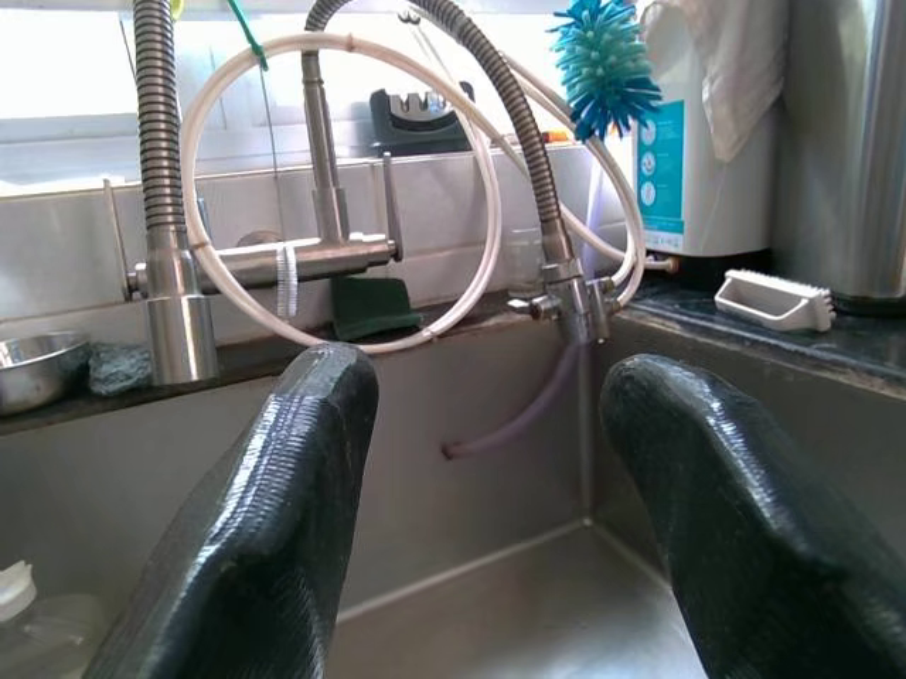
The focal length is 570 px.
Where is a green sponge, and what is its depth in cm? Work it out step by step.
Position in the image: (370, 304)
Opposite edges: (333, 309), (412, 309)
Apparent size = 412 - 333 = 79 px
Actual size ~ 6.2 cm
Depth = focal length * actual size / apparent size = 570 * 6.2 / 79 = 44.7 cm
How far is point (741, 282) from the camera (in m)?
0.39
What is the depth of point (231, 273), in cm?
38.0
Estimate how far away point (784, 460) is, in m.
0.06
